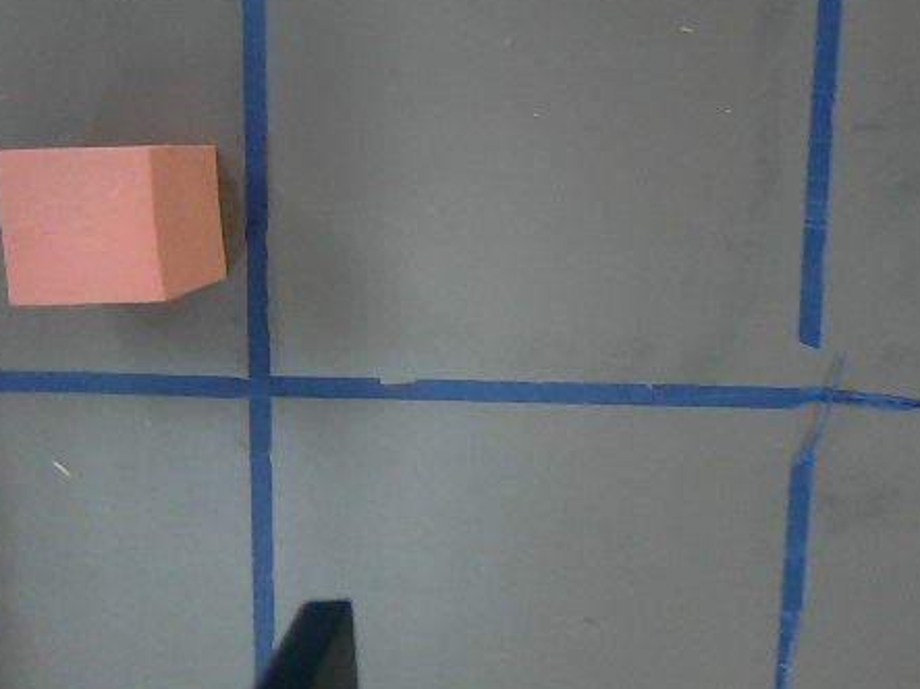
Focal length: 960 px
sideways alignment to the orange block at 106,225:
7.4 inches to the left
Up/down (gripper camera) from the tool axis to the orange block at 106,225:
Up
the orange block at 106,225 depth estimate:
14.3 inches
